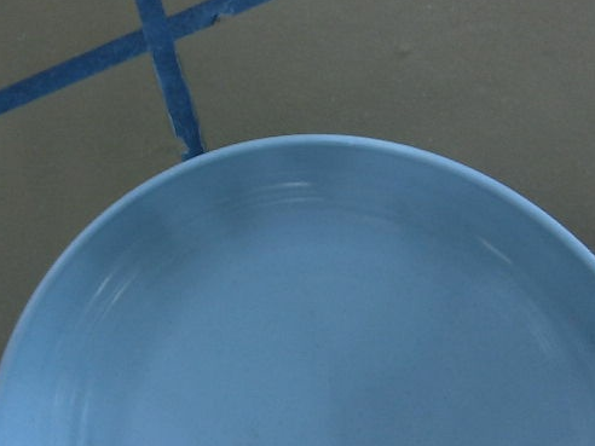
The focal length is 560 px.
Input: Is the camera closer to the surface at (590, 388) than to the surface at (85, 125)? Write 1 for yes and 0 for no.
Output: 1
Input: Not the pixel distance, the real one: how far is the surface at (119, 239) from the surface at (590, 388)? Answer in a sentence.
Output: Going straight from the surface at (119, 239) to the surface at (590, 388) covers 144 millimetres.
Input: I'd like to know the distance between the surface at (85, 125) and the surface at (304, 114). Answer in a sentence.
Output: The surface at (85, 125) and the surface at (304, 114) sit about 82 millimetres from each other.
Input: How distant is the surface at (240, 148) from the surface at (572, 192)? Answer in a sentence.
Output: The real-world distance between the surface at (572, 192) and the surface at (240, 148) is approximately 101 millimetres.
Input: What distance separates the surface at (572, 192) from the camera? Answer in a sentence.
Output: Seen from the camera, the surface at (572, 192) lies at a depth of 171 millimetres.
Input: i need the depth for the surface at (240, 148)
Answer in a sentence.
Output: Along the camera's viewing axis, the surface at (240, 148) is 165 millimetres out.
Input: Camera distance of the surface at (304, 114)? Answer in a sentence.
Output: The surface at (304, 114) has a depth from the camera of 189 millimetres.
